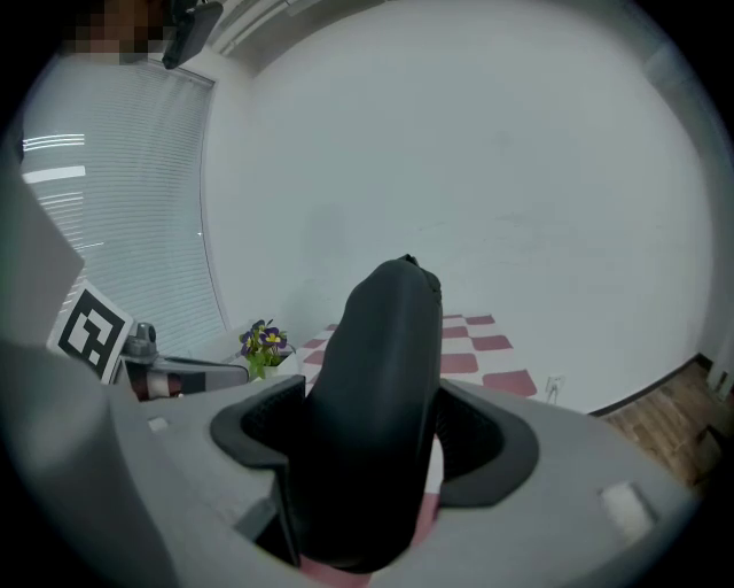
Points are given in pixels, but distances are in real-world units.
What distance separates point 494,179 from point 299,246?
794mm

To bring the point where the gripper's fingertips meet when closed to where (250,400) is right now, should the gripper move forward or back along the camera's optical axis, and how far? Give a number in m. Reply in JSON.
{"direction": "back", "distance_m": 0.043}

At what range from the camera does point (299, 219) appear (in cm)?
70.6

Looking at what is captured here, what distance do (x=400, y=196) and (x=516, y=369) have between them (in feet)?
1.897

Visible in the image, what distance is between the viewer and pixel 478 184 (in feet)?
1.455

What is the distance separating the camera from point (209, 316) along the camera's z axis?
0.582m

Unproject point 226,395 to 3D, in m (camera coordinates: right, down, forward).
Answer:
(-0.068, 0.048, 0.061)

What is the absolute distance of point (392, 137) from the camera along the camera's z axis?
494 mm

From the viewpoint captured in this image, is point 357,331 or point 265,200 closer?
point 357,331

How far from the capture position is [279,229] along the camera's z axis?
2.487 feet

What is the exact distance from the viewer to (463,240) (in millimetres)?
503

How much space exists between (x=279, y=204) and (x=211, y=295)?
520 mm

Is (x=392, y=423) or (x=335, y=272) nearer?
(x=392, y=423)

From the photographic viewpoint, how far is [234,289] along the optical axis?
695 mm

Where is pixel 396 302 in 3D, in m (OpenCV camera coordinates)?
(0.016, 0.005, 0.099)

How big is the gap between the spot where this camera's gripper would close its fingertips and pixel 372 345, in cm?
3.1

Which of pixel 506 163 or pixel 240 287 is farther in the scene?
pixel 240 287

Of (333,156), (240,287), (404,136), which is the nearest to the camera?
(404,136)

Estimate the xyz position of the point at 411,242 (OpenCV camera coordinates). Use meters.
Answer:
(0.142, -0.174, 0.566)

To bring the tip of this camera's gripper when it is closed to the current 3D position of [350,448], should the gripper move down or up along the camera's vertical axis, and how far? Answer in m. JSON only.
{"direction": "down", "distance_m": 0.022}

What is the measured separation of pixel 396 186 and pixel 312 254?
435 millimetres

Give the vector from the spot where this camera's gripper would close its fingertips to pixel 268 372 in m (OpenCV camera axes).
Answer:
(-0.193, 0.103, 0.193)

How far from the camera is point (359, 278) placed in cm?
66.7

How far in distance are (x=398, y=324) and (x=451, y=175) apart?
0.603 meters

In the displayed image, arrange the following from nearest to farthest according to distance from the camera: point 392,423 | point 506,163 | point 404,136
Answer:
point 392,423 < point 506,163 < point 404,136

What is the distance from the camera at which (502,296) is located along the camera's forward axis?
1.601 feet

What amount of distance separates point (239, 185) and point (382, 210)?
0.797 meters
